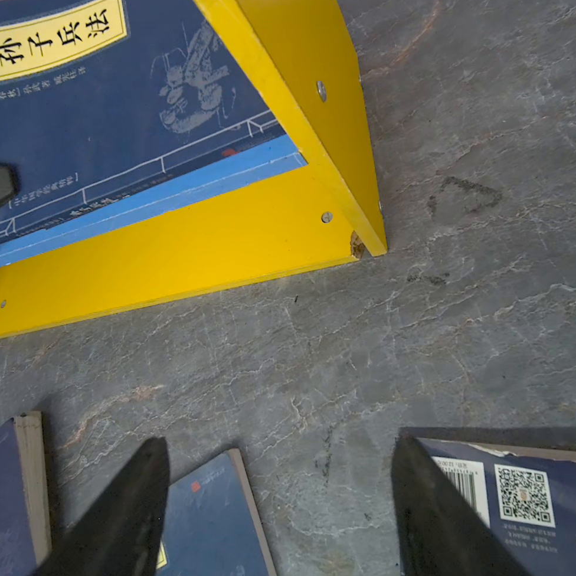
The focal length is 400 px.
If you stood where the camera is, facing the same way, which way, right or left, would you turn your head to look straight at the navy book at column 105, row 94?
left
Which half of the photo could you skip when looking for the navy book, left or right?
right
